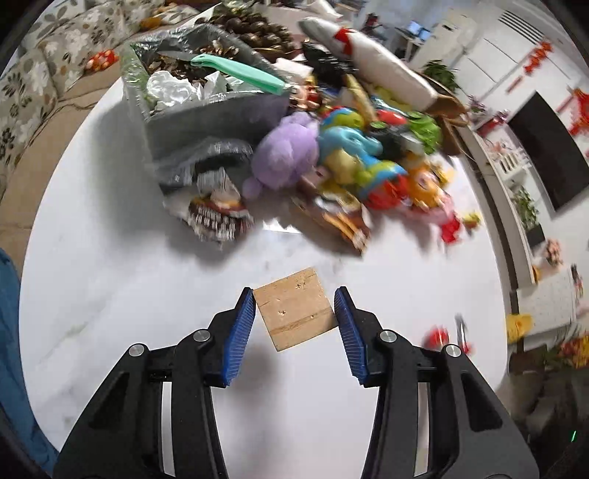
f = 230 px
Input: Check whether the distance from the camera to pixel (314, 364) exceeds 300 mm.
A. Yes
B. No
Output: B
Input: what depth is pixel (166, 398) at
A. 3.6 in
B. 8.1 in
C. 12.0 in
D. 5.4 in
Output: D
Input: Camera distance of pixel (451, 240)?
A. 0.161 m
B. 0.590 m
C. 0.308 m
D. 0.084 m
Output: C
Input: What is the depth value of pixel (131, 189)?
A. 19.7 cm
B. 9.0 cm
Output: A
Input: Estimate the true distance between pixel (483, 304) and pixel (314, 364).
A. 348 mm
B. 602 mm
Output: A
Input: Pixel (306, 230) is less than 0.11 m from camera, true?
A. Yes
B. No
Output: B
